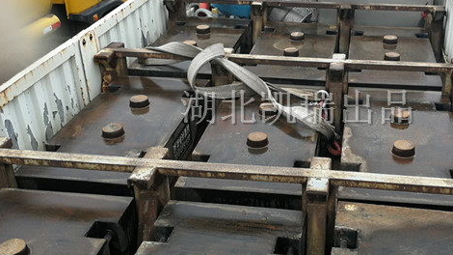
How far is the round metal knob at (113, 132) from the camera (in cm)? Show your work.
Edge pixels: (101, 131), (124, 131)
Actual size ~ 11.4 cm
Apparent size = 124 - 101 = 23 px
Focal length ~ 550 px
Depth = focal length * actual size / apparent size = 550 * 11.4 / 23 = 272.6 cm
